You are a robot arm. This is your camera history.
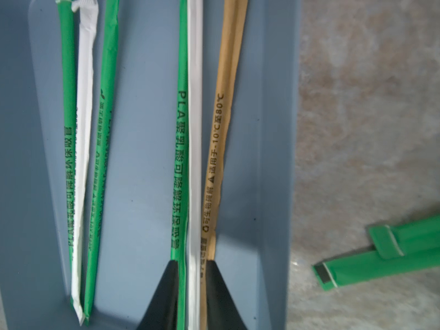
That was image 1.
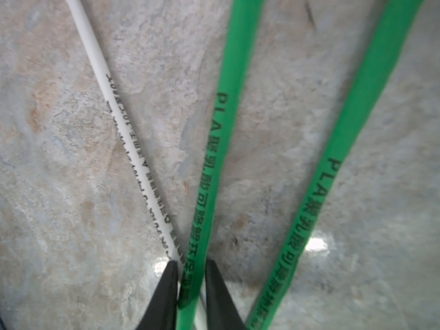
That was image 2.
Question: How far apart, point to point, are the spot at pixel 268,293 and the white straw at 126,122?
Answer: 10.4 cm

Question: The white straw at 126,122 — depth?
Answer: 8.8 cm

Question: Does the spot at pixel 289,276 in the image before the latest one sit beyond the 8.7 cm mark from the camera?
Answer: yes

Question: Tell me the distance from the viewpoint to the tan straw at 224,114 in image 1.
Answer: 10.6 cm

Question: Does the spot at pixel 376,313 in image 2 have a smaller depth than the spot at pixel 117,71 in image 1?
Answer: yes

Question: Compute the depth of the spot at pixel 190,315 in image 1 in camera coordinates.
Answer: 11.9 cm

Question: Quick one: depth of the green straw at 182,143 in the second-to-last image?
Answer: 10.7 cm

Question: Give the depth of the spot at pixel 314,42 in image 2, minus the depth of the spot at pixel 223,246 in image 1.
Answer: -4.8 cm

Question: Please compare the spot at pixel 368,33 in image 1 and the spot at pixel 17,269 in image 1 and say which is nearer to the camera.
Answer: the spot at pixel 368,33 in image 1

